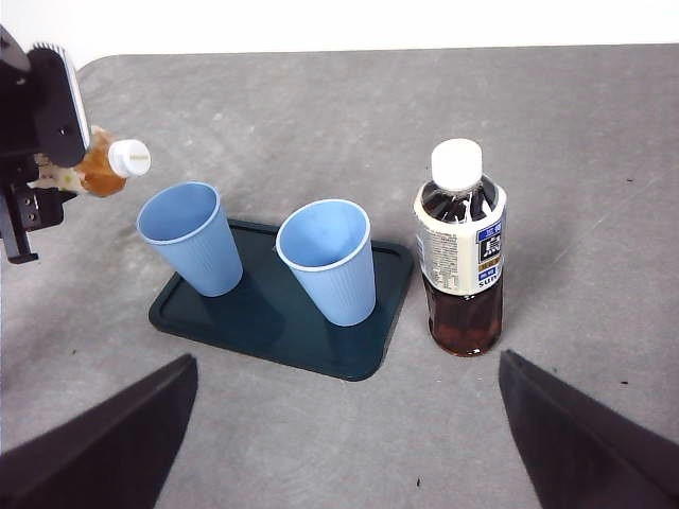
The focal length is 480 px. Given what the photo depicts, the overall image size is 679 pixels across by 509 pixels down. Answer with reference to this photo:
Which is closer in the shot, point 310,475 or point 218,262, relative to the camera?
point 310,475

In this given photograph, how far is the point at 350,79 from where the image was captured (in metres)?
0.762

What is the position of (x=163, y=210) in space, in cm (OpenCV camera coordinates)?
(-19.0, -4.4, 49.5)

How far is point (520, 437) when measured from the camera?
0.359 feet

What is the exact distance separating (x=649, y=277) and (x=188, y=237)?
1.407 ft

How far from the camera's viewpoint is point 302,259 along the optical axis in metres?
0.448

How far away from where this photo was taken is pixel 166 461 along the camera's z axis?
0.105m

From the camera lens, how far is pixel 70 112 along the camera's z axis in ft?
0.915

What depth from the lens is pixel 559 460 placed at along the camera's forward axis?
0.094 meters

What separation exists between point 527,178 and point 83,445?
1.797 ft

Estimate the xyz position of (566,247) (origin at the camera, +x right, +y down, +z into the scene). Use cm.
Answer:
(21.9, -0.5, 48.2)

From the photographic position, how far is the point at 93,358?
0.511 m

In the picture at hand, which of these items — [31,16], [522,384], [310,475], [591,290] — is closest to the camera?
[522,384]

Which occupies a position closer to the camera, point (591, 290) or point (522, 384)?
point (522, 384)

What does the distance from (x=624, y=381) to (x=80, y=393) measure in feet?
1.660

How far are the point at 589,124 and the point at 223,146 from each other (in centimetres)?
49.6

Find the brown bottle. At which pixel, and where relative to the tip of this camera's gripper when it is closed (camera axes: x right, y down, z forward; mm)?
[459,248], offset (73, -33, 194)

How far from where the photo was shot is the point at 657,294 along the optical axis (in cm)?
43.1
